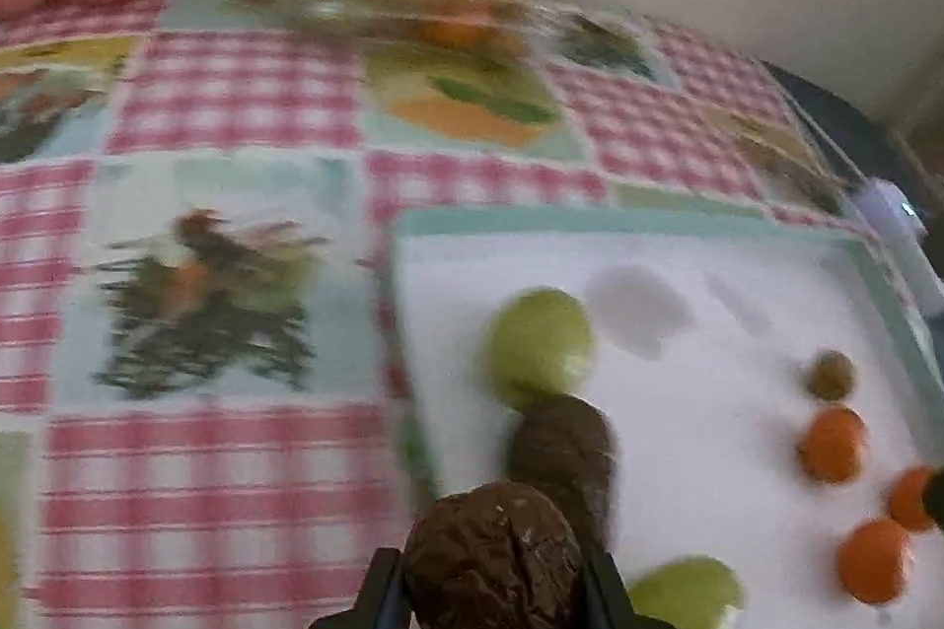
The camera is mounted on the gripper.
The green fruit seen at (x=538, y=342) is roughly 0.040 m across.
Between the white tray and the green fruit seen at (x=538, y=342), the object deeper in the scene is the white tray.
